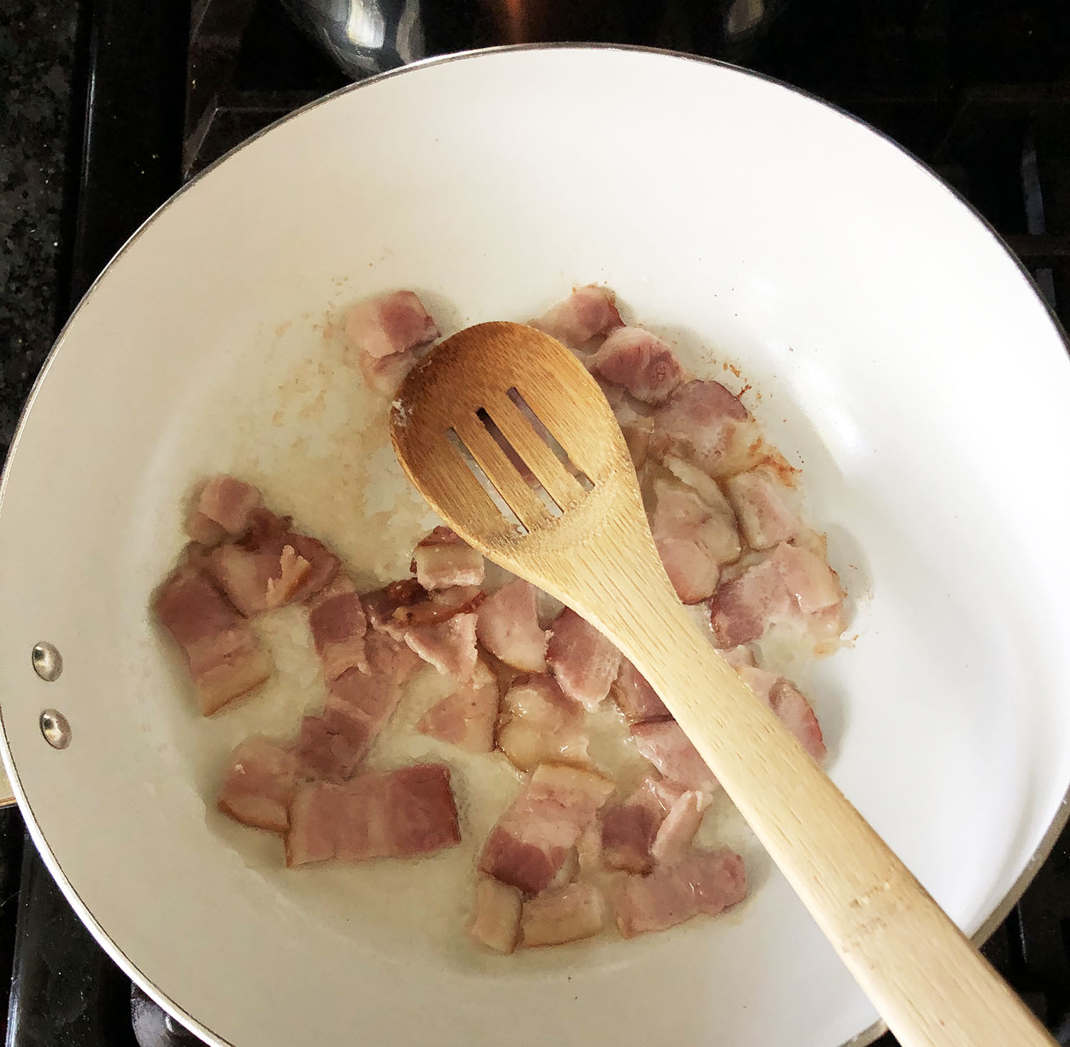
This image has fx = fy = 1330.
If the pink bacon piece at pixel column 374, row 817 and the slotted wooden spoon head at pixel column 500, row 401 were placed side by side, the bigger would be the slotted wooden spoon head.
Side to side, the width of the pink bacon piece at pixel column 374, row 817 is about 0.02 metres.
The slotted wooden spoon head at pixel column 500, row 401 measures 0.06 metres across.
